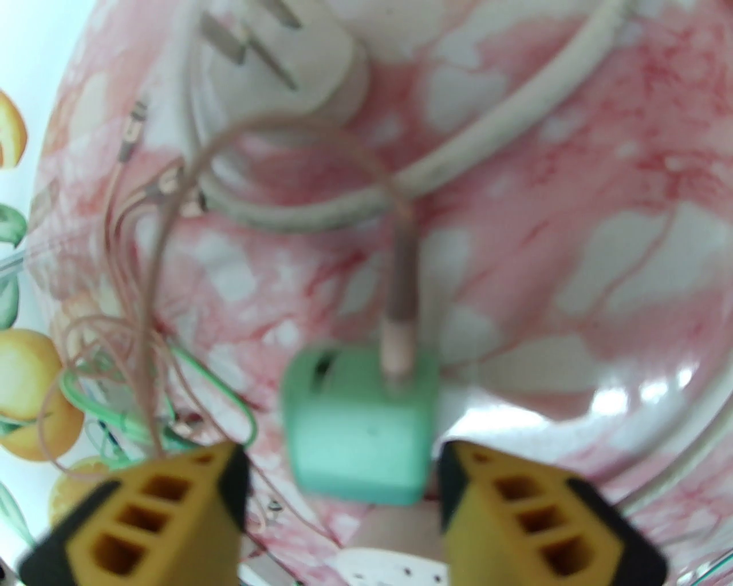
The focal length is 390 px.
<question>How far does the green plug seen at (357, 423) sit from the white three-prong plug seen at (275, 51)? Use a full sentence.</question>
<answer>distance from the white three-prong plug seen at (275, 51) to the green plug seen at (357, 423) is roughly 4.1 in</answer>
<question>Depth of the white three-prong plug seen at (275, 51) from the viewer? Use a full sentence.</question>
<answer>In camera coordinates, the white three-prong plug seen at (275, 51) has a depth of 3.7 in.</answer>
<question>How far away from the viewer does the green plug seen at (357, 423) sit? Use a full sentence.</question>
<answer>The green plug seen at (357, 423) lies at roughly 3.5 in from the camera.</answer>
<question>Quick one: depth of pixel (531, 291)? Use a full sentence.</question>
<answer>In this image, the depth of pixel (531, 291) is roughly 3.3 in.</answer>
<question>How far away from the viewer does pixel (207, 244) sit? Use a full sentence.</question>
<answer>The scene depth at pixel (207, 244) is 5.6 in.</answer>
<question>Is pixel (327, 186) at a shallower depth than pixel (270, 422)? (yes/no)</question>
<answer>yes</answer>
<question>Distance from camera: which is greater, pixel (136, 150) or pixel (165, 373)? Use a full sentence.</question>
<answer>Looking at pixel (136, 150) and pixel (165, 373), the one further back is pixel (165, 373).</answer>
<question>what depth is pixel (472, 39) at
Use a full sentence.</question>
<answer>The scene depth at pixel (472, 39) is 2.7 in.</answer>
